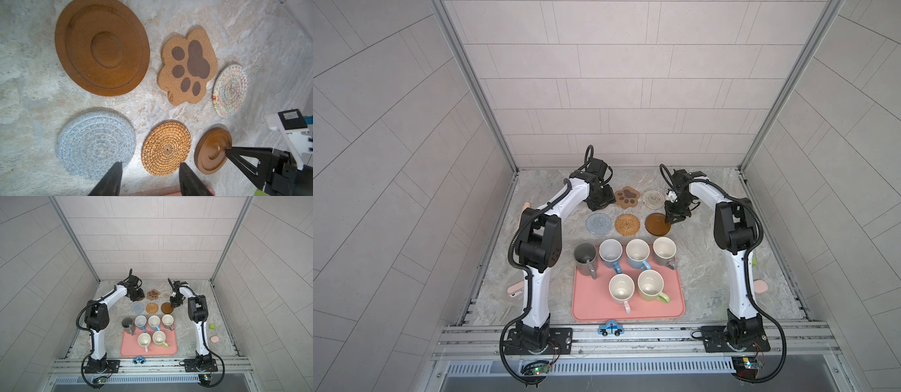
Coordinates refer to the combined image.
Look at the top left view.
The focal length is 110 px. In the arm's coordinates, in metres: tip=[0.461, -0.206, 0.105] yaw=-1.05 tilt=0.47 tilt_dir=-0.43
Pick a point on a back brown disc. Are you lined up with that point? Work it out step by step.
Back brown disc: pixel (101, 49)
Going straight down, the gripper lands at: (128, 127)
Error right in the image ≈ -0.030 m
Error up in the image ≈ 0.104 m
Image right, in the arm's axes = (cos(yaw), sin(yaw)) = (cos(-1.05), sin(-1.05)) = (0.498, -0.867)
Image up, in the arm's axes = (-sin(yaw), cos(yaw)) = (0.867, 0.498)
Move = error right · image right + error up · image up = -0.030 · (0.498, -0.867) + 0.104 · (0.867, 0.498) = (0.075, 0.078) m
Target = tip + move = (0.461, -0.206) + (0.075, 0.078) = (0.536, -0.128) m
Distance to move = √(0.075² + 0.078²) = 0.108 m
Lined up (within 0.02 m)? 0.108 ≥ 0.02, so no
